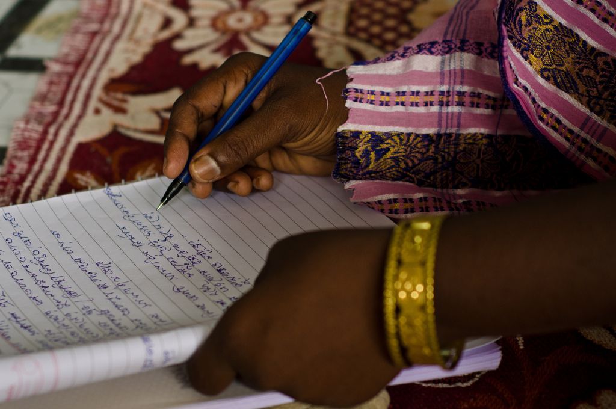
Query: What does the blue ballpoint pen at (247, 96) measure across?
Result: 0.007 m.
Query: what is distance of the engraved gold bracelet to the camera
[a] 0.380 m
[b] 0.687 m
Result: [a]
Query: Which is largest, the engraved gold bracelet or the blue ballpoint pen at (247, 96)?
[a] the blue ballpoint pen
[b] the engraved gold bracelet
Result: [a]
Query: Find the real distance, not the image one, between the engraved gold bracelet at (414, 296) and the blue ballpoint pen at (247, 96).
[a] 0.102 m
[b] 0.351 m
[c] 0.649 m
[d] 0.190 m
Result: [d]
